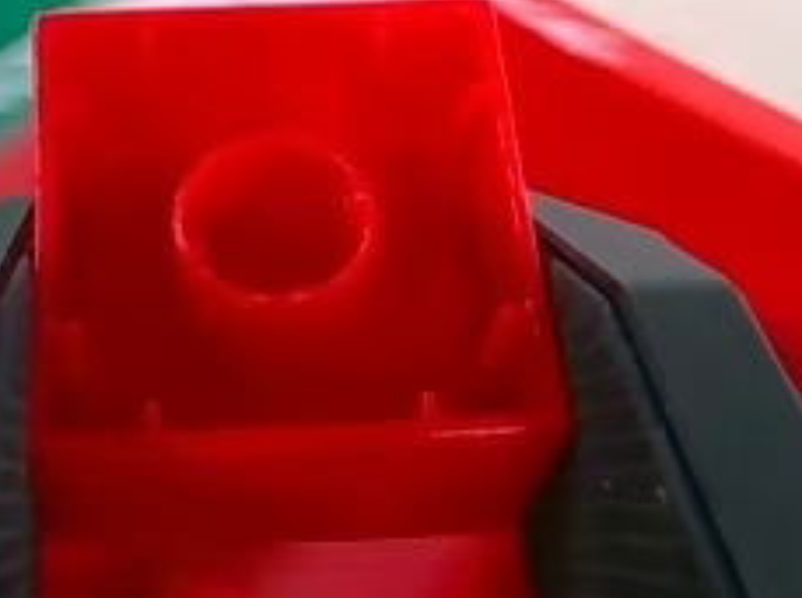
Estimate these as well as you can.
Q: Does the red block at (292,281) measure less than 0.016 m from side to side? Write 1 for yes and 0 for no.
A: 0
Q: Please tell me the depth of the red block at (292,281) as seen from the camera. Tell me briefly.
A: Estimated at 0.086 m.
